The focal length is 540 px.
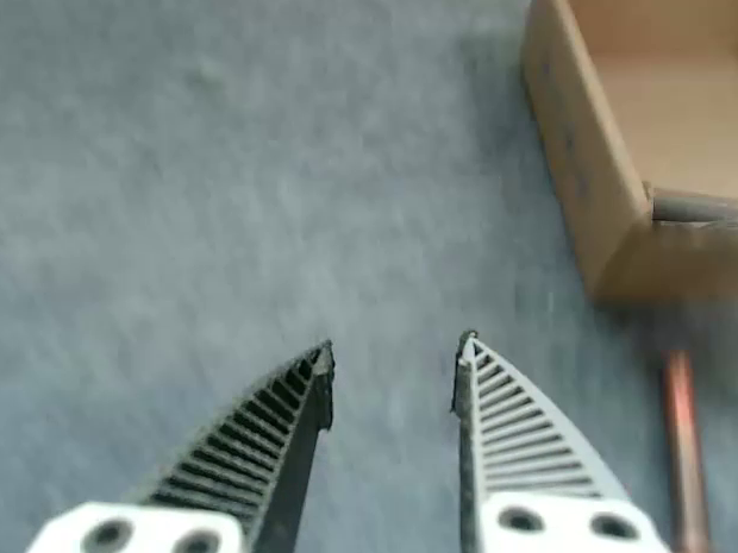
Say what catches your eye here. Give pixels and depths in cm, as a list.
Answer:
- bolt [683, 453]: 17.2 cm

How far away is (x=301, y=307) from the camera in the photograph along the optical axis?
0.726ft

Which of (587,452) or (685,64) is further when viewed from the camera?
(685,64)

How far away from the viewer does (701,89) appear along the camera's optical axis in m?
0.283

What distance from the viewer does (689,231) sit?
0.169 m

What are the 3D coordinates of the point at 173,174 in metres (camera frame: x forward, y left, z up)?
(0.273, 0.100, 0.052)

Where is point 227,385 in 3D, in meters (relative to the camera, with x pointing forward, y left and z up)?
(0.202, 0.053, -0.041)

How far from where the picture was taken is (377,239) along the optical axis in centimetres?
24.0

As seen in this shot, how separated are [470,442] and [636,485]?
0.368 feet

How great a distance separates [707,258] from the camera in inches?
6.91

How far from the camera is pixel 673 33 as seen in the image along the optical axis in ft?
0.894

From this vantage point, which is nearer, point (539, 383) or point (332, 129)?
point (539, 383)

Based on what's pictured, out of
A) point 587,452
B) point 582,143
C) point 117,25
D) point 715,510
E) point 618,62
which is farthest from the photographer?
point 117,25

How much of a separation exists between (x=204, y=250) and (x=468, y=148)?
0.456 ft

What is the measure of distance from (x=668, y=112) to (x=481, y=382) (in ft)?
0.759

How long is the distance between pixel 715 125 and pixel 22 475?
1.101 feet

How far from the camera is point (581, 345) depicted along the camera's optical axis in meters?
0.204

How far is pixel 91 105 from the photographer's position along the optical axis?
1.025 feet
